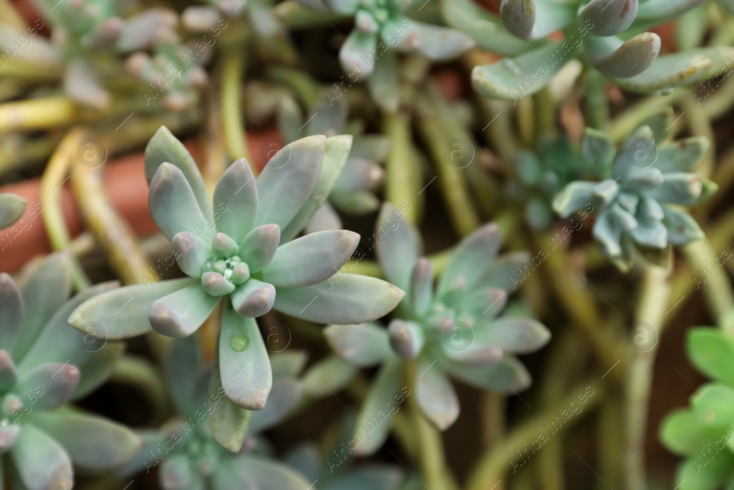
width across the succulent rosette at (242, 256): 3 inches.
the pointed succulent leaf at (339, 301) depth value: 8 inches.
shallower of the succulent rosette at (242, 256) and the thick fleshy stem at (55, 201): The succulent rosette.
